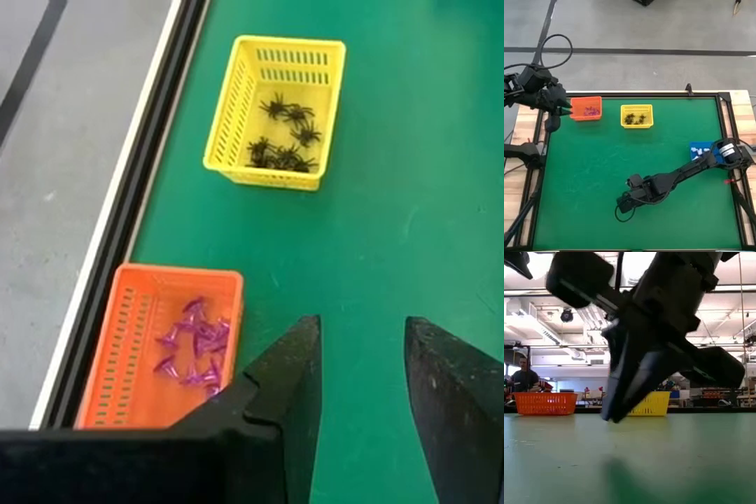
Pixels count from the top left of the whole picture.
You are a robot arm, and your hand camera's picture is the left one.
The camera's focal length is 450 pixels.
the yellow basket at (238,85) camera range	0.47 m
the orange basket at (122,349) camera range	0.42 m
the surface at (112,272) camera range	0.48 m
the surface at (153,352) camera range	0.44 m
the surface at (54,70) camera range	1.75 m
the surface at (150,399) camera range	0.43 m
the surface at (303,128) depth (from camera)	0.48 m
